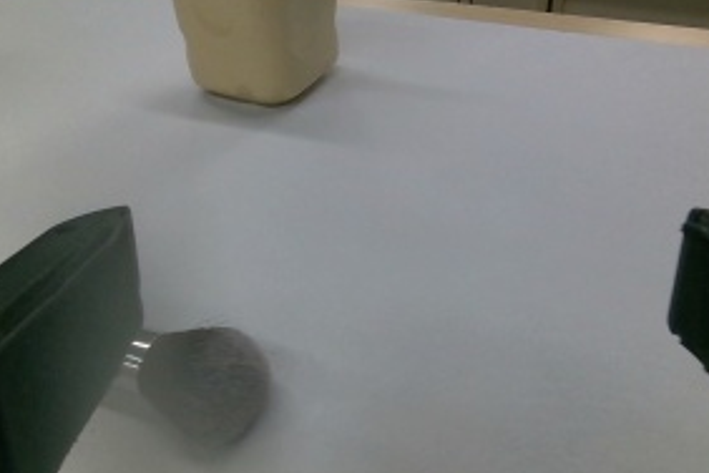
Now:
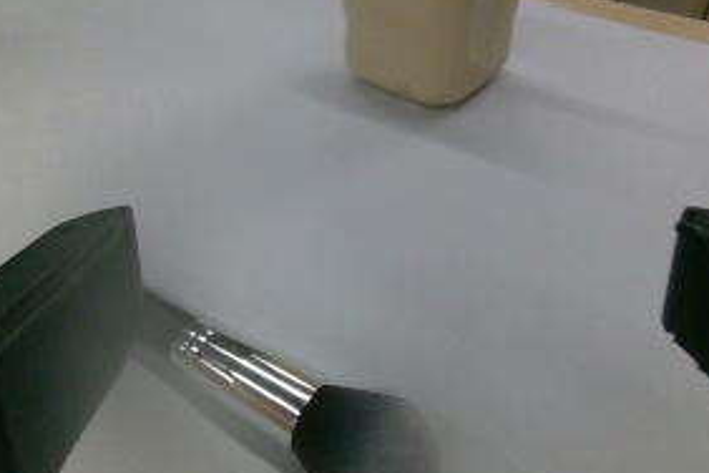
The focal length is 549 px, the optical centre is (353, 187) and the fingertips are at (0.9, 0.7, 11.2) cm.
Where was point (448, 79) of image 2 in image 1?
[280, 77]
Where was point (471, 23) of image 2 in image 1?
[290, 25]
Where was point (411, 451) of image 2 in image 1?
[233, 362]
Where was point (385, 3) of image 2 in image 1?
[212, 16]
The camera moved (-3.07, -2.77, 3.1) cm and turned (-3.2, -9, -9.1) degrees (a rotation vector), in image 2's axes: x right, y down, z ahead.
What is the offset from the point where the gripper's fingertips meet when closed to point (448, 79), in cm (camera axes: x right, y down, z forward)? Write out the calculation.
In image 1: (280, 77)
Lens distortion: small
Corrected for the turn = (280, 77) rotated by (3.2, 9, 9.1) degrees = (387, 42)
Disparity in x = 387 - 448 = -61 px
Pixels from centre = 387 - 353 = 34 px
Depth = (focal length * move right - pixels from centre * move ahead) / disparity = (549 * (-3.07) - 34 * 3.1) / (-61) = (-1685.43 - 105.4) / (-61) = -1790.83 / (-61) = 29.4 cm
Right of the camera = (x - centre x) * depth / focal length = (448 - 353) * 29.4 / 549 = 5.1 cm
Down from the camera = (y - centre y) * depth / focal length = (79 - 187) * 29.4 / 549 = -5.8 cm
Offset = (right, down, depth) - fingertips = (5.1, -5.8, 29.4) - (0.9, 0.7, 11.2) = (4.2, -6.5, 18.2) cm
Between the fingers? no
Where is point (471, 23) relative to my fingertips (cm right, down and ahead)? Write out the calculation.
In image 1: (290, 25)
Lens distortion: small
Corrected for the turn = (290, 25) rotated by (3.2, 9, 9.1) degrees = (405, -10)
Disparity in x = 405 - 471 = -66 px
Pixels from centre = 405 - 353 = 52 px
Depth = (focal length * move right - pixels from centre * move ahead) / disparity = (549 * (-3.07) - 52 * 3.1) / (-66) = (-1685.43 - 161.2) / (-66) = -1846.63 / (-66) = 28.0 cm
Right of the camera = (x - centre x) * depth / focal length = (471 - 353) * 28.0 / 549 = 6.0 cm
Down from the camera = (y - centre y) * depth / focal length = (23 - 187) * 28.0 / 549 = -8.4 cm
Offset = (right, down, depth) - fingertips = (6.0, -8.4, 28.0) - (0.9, 0.7, 11.2) = (5.1, -9.1, 16.8) cm
Between the fingers? no
